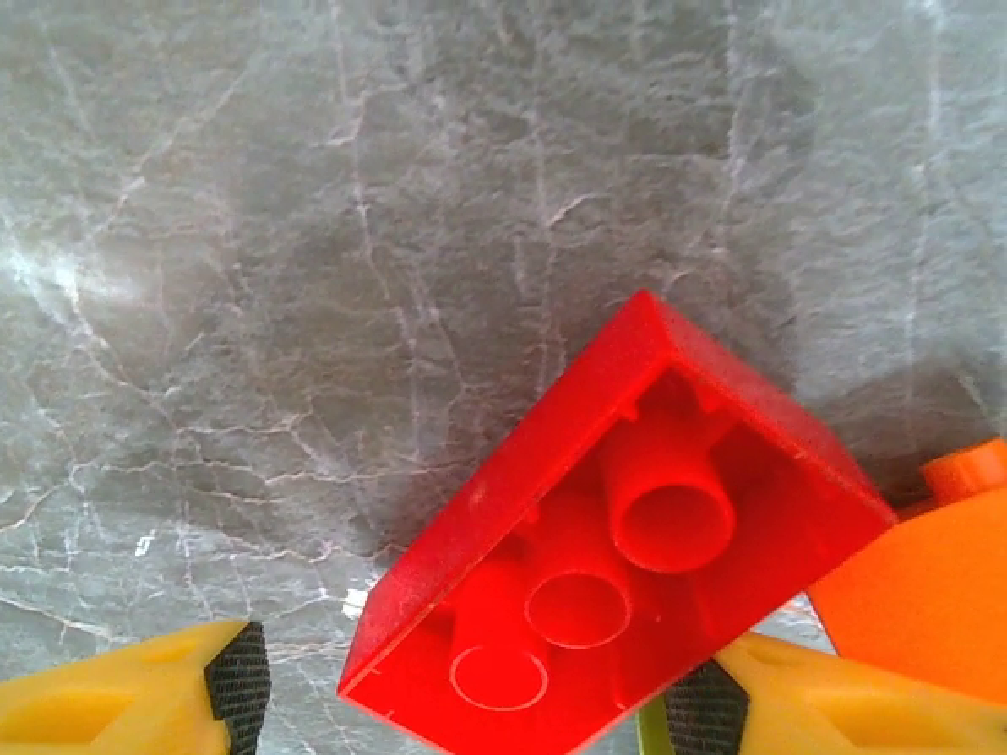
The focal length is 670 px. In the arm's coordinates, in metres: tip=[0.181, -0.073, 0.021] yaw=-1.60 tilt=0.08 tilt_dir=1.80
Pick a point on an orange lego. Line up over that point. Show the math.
Orange lego: pixel (940, 576)
Where the gripper would land: (466, 652)
Gap right in the image ≈ 0.056 m
Gap up in the image ≈ 0.019 m
Image right, in the arm's axes = (cos(yaw), sin(yaw)) = (cos(-1.60), sin(-1.60)) = (-0.029, -1.000)
Image up, in the arm's axes = (-sin(yaw), cos(yaw)) = (1.000, -0.029)
Move = gap right * image right + gap up * image up = 0.056 * (-0.029, -1.000) + 0.019 * (1.000, -0.029) = (0.017, -0.057) m
Goal = tip + move = (0.181, -0.073) + (0.017, -0.057) = (0.198, -0.130) m
Distance to move = sqrt(0.017^2 + (-0.057)^2) = 0.059 m
Lined up already (within 0.02 m)? 0.059 >= 0.02, so no
